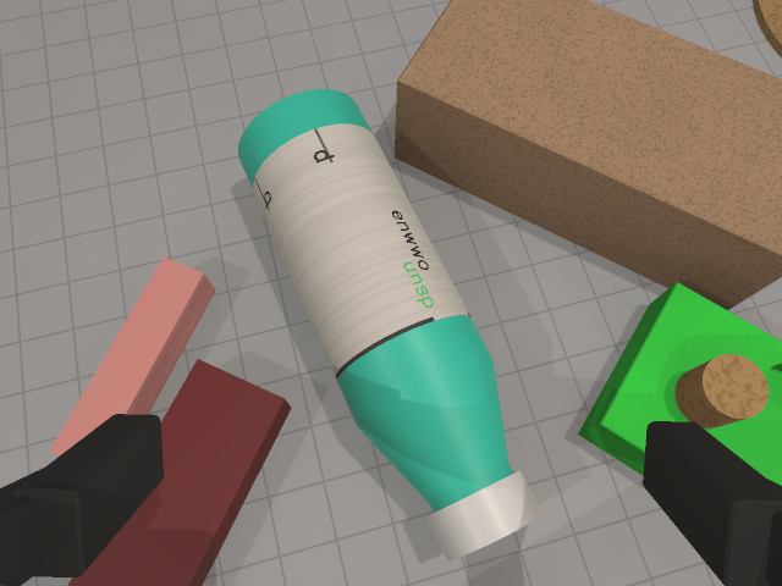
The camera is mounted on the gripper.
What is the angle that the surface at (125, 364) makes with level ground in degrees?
0
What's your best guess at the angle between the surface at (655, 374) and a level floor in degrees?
0
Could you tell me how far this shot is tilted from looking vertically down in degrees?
20
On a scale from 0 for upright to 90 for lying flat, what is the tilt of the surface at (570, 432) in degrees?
90
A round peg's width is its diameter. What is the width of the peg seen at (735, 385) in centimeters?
1.8
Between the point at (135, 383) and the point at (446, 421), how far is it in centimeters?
10.0
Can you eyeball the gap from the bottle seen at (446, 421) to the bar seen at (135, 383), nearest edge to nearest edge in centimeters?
2.6
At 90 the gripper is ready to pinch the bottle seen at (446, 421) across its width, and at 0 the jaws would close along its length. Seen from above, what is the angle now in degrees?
64
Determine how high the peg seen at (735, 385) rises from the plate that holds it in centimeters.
1.8
